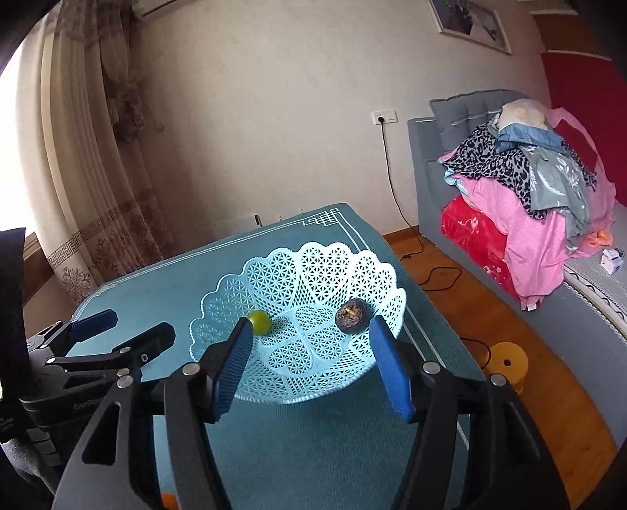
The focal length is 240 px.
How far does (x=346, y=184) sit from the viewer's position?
4.951 feet

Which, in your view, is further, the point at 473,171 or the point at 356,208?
the point at 356,208

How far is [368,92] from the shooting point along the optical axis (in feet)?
4.068

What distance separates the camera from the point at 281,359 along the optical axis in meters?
0.235

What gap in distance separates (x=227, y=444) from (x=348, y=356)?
148mm

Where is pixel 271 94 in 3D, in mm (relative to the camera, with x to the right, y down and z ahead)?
(-234, -972, 1170)

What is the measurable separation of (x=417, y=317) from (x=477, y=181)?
3.929 ft

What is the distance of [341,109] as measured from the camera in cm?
127.9

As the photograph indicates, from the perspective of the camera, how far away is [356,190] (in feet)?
5.047

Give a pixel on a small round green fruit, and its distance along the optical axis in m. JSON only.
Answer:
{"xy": [260, 322], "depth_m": 0.261}

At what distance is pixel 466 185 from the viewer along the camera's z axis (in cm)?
110.6

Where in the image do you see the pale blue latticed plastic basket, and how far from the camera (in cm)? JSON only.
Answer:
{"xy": [313, 266], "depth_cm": 31.9}

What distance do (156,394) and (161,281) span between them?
1.593ft

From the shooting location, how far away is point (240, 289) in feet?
0.972

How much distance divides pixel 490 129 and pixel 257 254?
4.746ft

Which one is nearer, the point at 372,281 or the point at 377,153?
the point at 372,281

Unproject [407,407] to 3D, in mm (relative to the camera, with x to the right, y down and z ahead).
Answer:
(31, 48, 63)

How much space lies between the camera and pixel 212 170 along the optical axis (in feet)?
4.321

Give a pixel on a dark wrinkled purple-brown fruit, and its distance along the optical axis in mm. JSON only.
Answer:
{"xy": [351, 321], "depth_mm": 231}

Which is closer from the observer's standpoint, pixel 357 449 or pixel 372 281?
pixel 357 449
